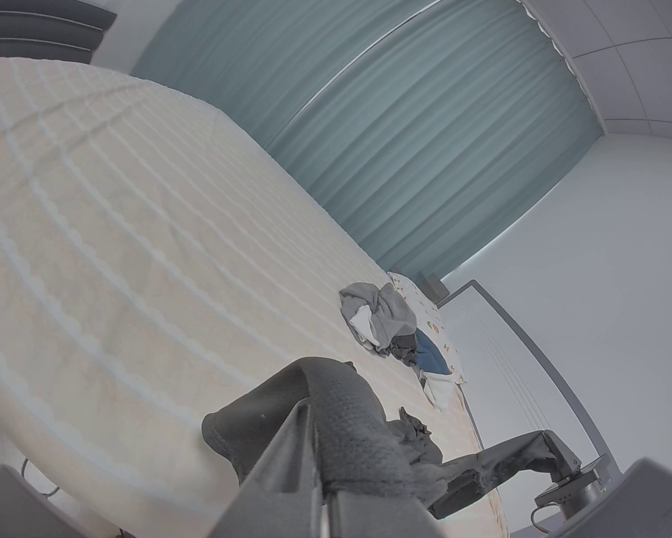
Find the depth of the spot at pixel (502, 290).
That's 1289 millimeters.

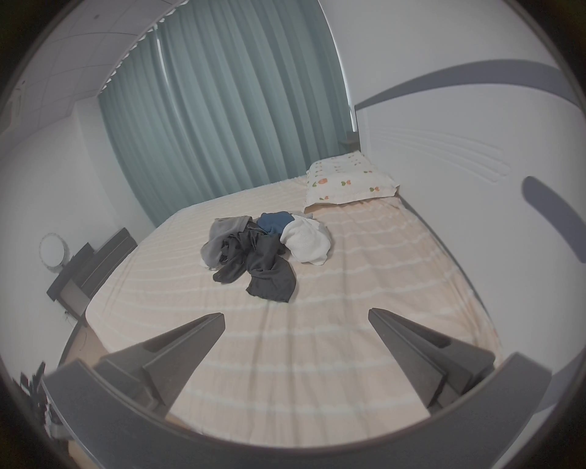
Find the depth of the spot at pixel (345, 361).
That's 236 millimeters.

